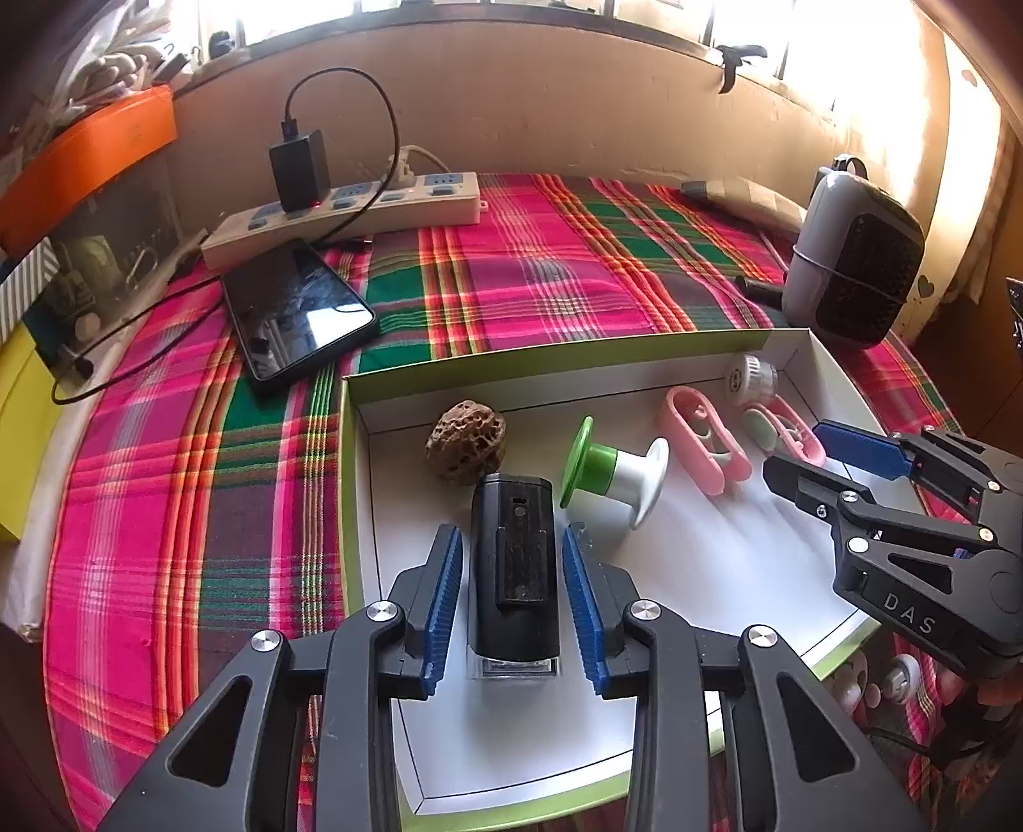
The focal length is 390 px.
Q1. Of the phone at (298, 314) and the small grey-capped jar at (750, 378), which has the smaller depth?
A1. small grey-capped jar

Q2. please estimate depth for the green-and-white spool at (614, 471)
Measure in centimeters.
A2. 12.7

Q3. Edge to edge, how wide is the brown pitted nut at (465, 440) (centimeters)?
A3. 2.7

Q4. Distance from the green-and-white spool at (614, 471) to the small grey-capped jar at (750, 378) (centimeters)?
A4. 9.1

